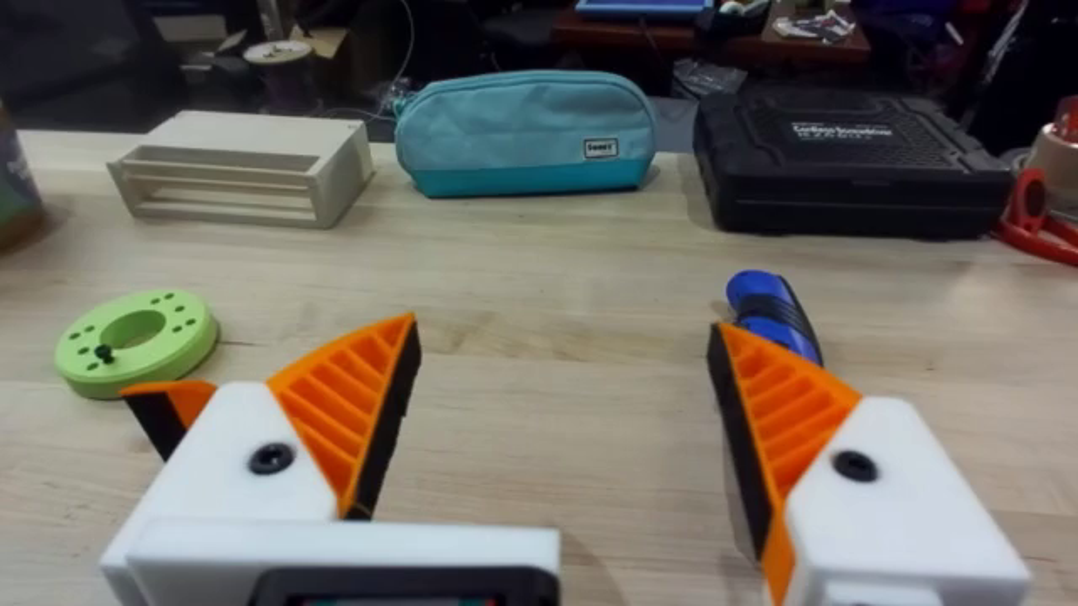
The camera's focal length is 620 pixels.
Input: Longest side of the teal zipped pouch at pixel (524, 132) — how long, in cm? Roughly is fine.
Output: around 24 cm
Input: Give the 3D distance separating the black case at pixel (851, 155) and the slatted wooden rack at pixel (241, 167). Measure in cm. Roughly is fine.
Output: roughly 51 cm
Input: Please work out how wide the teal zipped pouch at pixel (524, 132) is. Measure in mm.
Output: Approximately 108 mm.
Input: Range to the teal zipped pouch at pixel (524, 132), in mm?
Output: 551 mm, roughly.
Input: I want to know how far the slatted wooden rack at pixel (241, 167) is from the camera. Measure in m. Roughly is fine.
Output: 0.53 m, roughly.
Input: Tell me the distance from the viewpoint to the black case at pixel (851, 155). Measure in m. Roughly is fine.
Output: 0.51 m.
